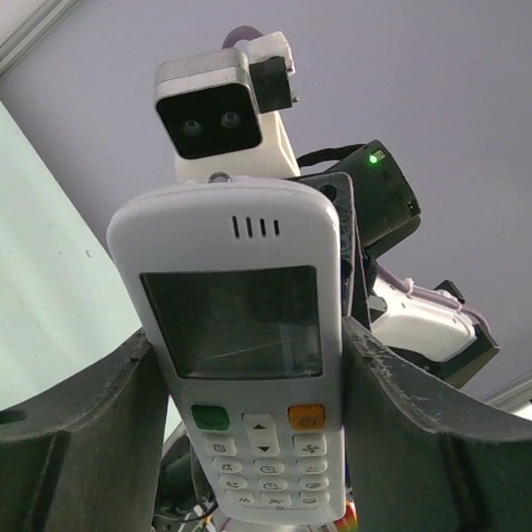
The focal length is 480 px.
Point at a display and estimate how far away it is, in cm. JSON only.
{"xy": [237, 317], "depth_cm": 10.7}
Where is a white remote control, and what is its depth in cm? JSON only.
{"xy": [224, 247], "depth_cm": 9.6}
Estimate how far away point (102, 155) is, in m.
0.903
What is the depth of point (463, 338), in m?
0.476
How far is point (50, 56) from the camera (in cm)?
89.7
